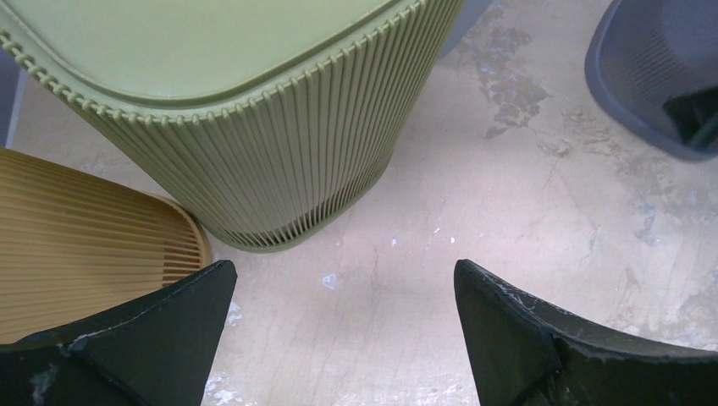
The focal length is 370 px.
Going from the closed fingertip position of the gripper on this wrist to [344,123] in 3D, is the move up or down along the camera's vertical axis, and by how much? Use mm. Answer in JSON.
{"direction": "up", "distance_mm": 65}

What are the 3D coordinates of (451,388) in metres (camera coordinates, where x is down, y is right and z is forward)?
(0.203, 0.098, 0.404)

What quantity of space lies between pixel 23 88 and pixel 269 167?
407 mm

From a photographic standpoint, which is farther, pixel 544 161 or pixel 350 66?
pixel 544 161

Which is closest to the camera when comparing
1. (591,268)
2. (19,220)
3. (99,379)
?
(99,379)

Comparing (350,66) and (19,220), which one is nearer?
(350,66)

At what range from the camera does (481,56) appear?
0.488 metres

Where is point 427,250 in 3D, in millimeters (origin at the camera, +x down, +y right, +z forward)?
(51, 74, 427)

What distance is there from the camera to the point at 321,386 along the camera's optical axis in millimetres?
383

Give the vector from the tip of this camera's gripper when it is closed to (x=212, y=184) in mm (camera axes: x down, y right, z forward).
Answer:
(-34, -64, 23)

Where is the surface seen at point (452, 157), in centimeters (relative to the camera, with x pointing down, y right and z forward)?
(-6.1, 11.0, 45.4)

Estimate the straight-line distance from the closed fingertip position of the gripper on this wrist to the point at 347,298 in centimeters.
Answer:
26.7

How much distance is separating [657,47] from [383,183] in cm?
38.0

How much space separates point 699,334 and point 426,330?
0.365 meters

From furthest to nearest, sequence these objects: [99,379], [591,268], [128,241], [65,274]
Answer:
1. [591,268]
2. [128,241]
3. [65,274]
4. [99,379]

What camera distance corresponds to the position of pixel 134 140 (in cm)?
12.6

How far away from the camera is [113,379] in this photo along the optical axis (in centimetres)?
7.3

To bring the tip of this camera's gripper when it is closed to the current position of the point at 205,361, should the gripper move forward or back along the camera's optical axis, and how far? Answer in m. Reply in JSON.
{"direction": "back", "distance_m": 0.030}

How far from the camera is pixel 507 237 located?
1.464ft

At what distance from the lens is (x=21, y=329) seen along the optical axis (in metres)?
0.156

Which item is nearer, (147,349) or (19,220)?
(147,349)

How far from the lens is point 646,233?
1.570 feet

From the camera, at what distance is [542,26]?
0.513 metres

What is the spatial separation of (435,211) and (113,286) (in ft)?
1.068

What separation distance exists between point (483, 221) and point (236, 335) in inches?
12.21

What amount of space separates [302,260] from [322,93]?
289mm

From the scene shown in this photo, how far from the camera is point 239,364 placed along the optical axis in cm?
37.4
